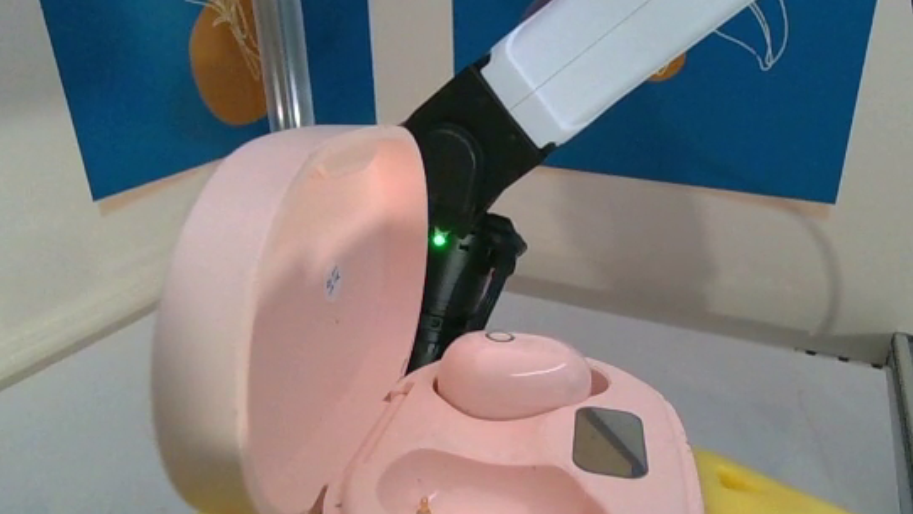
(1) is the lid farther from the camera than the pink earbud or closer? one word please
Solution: closer
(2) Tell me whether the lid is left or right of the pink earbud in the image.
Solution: left
